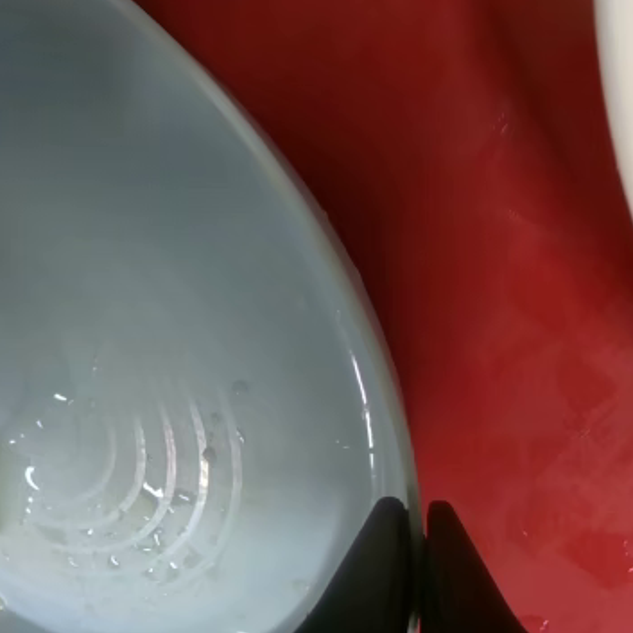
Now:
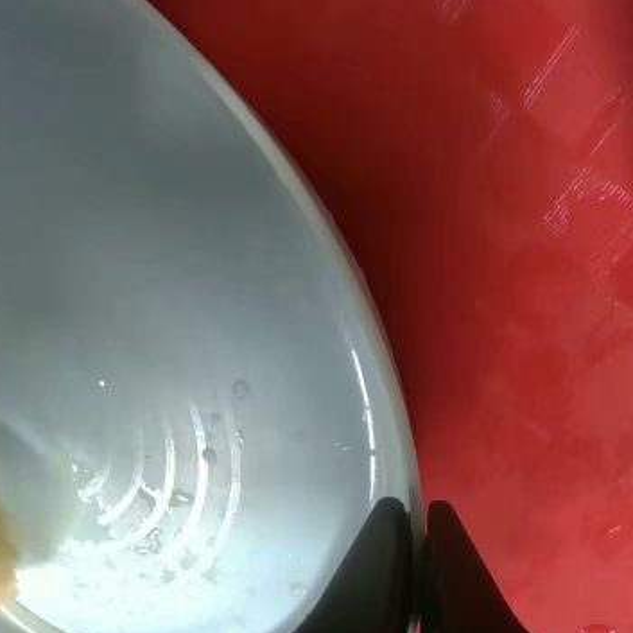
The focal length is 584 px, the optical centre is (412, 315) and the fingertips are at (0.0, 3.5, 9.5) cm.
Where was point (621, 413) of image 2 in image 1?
[531, 418]
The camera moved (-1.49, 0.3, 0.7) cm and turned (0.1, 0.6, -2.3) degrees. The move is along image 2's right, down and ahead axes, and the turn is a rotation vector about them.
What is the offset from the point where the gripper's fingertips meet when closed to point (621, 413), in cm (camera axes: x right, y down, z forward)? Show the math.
In image 1: (531, 418)
Lens distortion: small
Corrected for the turn = (531, 418) rotated by (-0.1, -0.6, 2.3) degrees = (520, 423)
Shift in x = 520 - 621 = -101 px
Pixels from centre = 520 - 412 = 108 px
Depth = (focal length * move right - pixels from centre * move ahead) / shift = (584 * (-1.49) - 108 * 0.7) / (-101) = (-870.16 - 75.6) / (-101) = -945.76 / (-101) = 9.4 cm
Right of the camera = (x - centre x) * depth / focal length = (621 - 412) * 9.4 / 584 = 3.4 cm
Down from the camera = (y - centre y) * depth / focal length = (413 - 315) * 9.4 / 584 = 1.6 cm
From the fingertips = (right, down, depth) - fingertips = (3.4, 1.6, 9.4) - (0.0, 3.5, 9.5) = (3.4, -1.9, -0.1) cm
Between the fingers? maybe
